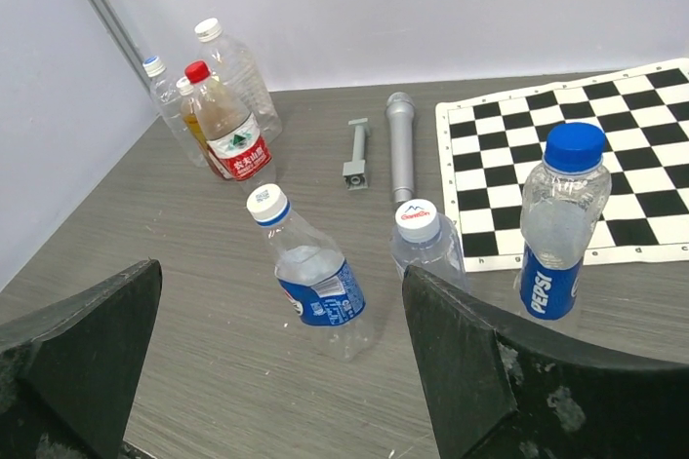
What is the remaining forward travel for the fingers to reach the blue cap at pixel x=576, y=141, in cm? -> 11.8 centimetres.
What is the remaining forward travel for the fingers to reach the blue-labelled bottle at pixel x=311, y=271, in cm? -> 11.6 centimetres.
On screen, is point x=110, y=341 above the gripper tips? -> No.
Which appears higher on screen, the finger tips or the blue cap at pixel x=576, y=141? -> The blue cap at pixel x=576, y=141.
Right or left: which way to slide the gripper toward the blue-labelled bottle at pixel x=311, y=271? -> Right.
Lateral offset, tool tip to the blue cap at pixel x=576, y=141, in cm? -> 17.6 centimetres right.
